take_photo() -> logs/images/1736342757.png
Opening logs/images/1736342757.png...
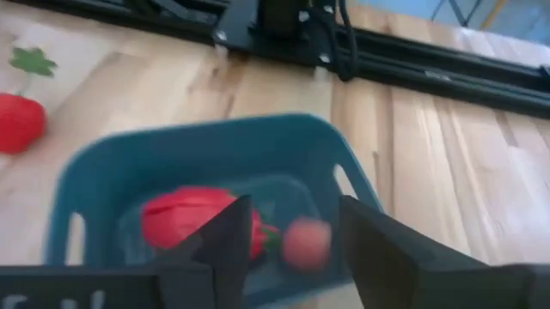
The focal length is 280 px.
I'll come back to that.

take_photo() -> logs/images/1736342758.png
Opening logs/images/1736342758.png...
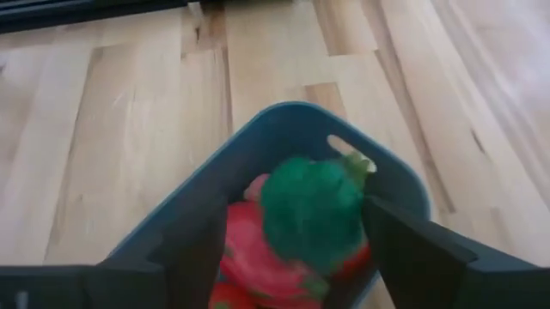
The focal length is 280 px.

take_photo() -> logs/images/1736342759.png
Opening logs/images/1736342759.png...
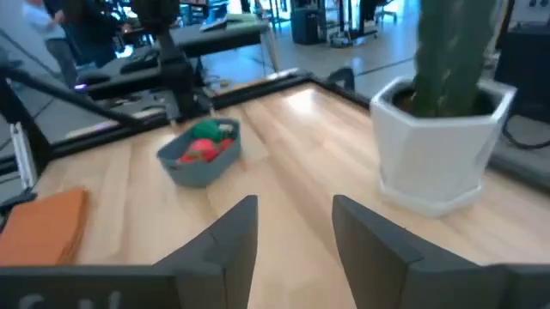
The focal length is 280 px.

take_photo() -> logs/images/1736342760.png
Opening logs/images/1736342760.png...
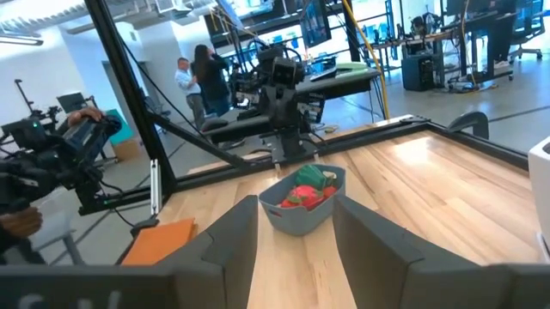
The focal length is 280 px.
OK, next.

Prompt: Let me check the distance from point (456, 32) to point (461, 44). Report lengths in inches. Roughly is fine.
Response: approx 7 inches

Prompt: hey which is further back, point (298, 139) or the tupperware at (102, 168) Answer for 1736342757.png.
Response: Point (298, 139) is further.

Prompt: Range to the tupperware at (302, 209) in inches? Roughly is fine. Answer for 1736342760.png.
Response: The tupperware at (302, 209) sits about 17 inches away.

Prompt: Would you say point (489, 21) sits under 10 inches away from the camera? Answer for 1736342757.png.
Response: No

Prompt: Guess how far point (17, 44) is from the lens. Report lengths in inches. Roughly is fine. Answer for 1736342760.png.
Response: Roughly 171 inches from the viewpoint.

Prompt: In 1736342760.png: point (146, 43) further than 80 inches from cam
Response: Yes

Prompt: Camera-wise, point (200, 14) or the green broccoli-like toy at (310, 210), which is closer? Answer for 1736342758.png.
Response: That would be the green broccoli-like toy at (310, 210).

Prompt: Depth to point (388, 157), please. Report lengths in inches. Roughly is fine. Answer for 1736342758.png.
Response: Point (388, 157) sits about 6 inches away.

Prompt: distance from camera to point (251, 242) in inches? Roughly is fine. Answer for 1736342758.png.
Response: The depth is 5 inches.

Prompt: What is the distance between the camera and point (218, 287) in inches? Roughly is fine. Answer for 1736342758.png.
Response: 5 inches.

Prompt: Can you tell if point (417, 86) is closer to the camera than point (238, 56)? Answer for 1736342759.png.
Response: Yes

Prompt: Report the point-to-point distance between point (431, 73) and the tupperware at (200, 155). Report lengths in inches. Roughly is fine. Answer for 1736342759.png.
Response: roughly 14 inches

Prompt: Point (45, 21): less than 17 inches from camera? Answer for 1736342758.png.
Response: Yes

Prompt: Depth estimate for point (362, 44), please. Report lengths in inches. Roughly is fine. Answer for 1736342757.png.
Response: I'd estimate 13 inches.

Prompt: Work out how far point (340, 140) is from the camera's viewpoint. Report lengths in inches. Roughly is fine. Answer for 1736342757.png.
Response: About 7 inches.

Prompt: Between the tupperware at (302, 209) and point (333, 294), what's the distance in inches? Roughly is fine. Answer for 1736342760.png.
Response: It comes to 5 inches.

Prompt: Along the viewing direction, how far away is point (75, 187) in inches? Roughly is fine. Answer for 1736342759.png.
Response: Around 22 inches.

